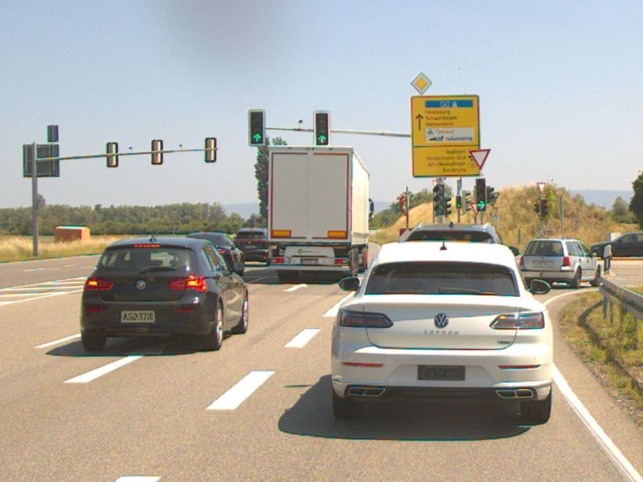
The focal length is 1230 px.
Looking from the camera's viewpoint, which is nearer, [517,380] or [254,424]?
[517,380]

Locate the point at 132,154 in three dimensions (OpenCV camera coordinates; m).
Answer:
(-10.55, -4.61, 70.53)

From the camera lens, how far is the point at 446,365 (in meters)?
9.21

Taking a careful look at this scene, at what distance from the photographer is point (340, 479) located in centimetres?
770

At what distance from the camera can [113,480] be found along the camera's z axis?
25.5 ft

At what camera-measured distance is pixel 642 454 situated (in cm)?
859

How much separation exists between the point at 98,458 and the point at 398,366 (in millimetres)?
2226

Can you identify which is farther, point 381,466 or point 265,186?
point 265,186

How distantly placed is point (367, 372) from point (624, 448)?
1969 millimetres

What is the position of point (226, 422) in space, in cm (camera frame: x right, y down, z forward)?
(-77, 141, 1017)

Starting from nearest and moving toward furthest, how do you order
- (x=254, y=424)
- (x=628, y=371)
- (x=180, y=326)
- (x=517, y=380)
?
(x=517, y=380)
(x=254, y=424)
(x=628, y=371)
(x=180, y=326)

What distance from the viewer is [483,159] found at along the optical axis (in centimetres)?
4461

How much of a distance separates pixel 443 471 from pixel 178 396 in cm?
418

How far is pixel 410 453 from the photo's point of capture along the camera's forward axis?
882cm

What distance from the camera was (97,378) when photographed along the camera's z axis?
13.4 metres

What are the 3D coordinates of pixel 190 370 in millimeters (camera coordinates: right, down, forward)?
(-1452, 1386, 14008)

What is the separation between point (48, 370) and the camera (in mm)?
14263

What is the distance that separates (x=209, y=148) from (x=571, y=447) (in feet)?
206

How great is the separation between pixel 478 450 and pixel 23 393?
5214 millimetres

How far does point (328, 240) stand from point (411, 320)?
91.1ft

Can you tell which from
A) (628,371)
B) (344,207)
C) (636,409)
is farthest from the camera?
(344,207)

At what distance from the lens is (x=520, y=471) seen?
313 inches

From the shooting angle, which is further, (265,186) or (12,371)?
(265,186)
